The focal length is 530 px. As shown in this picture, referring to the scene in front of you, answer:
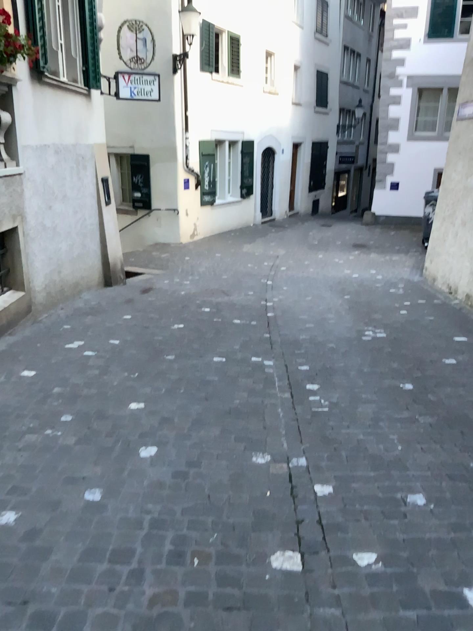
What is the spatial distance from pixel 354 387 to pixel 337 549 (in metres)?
1.98

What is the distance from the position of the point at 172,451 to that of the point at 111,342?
220cm

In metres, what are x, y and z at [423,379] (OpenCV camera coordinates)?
(1.45, 0.55, 4.07)

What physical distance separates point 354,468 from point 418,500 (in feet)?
1.25

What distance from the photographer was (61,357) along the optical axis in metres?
4.34

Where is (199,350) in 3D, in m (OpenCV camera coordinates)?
(-0.33, 0.38, 4.78)

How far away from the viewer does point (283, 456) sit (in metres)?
2.83

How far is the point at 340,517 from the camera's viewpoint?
2262mm

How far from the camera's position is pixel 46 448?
9.12ft

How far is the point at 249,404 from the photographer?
3.58 m

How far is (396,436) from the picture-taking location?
3.06 meters

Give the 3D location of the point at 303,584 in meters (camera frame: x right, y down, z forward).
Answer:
(0.24, 0.97, 1.86)

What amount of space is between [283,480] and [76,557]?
3.41 feet

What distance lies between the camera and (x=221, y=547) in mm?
2039

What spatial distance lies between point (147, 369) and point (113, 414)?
35.6 inches

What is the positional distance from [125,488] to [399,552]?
1.21m

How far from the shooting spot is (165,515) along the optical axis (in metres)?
2.23

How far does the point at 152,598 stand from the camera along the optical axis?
1743mm
